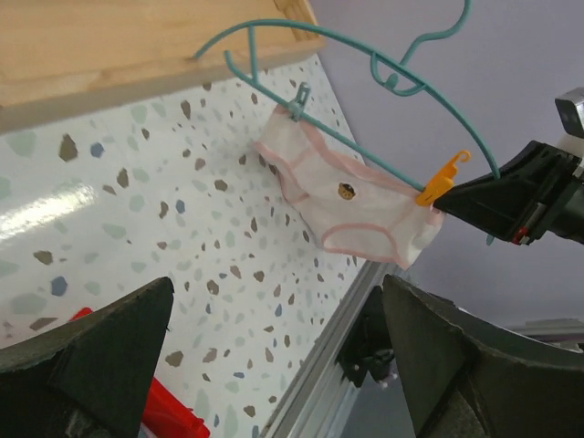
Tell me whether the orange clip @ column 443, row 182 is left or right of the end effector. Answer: Right
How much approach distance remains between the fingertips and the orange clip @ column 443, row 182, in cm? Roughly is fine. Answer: About 19 cm
